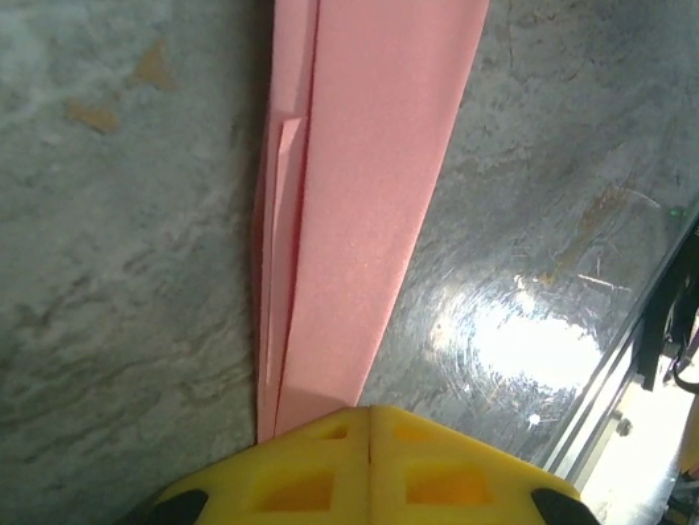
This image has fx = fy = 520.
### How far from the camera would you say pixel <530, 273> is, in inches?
The depth is 5.5 in.

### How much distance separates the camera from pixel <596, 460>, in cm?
Around 27.1 cm.

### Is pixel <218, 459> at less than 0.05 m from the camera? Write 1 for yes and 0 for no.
0

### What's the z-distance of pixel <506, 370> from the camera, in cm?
Maybe 14.5 cm.

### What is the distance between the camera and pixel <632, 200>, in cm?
It's 19.6 cm away.

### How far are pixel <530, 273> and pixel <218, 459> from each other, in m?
That's roughly 0.097 m.

